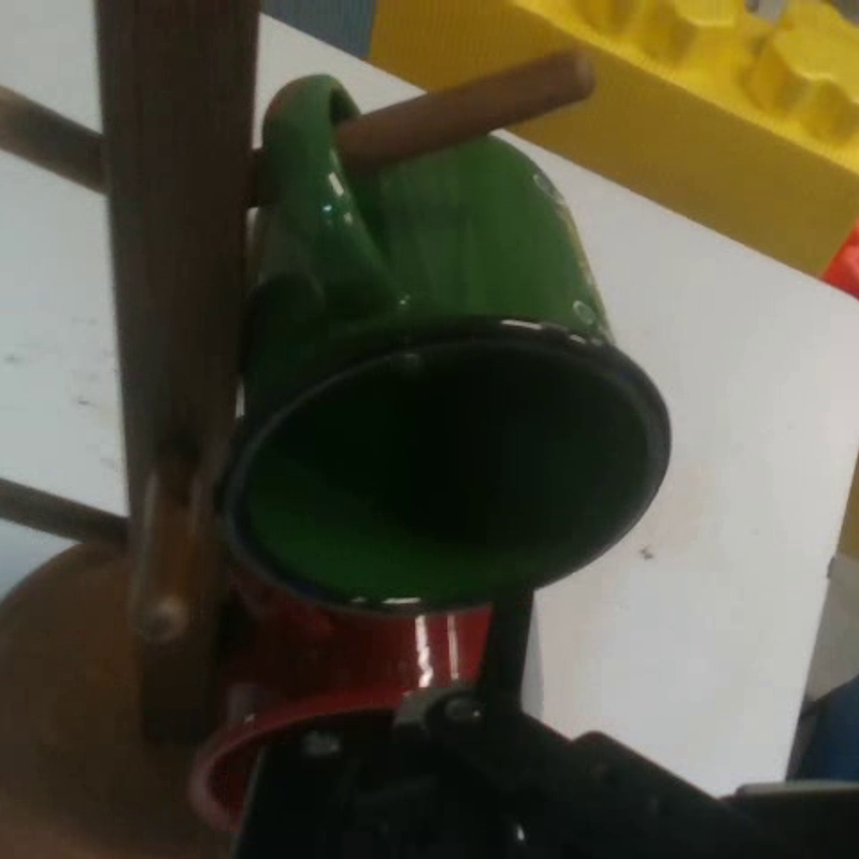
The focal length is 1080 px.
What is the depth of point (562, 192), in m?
0.600
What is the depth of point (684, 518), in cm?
49.6
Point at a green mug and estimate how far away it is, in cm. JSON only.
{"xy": [451, 439], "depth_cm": 26.4}
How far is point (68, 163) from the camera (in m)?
0.174
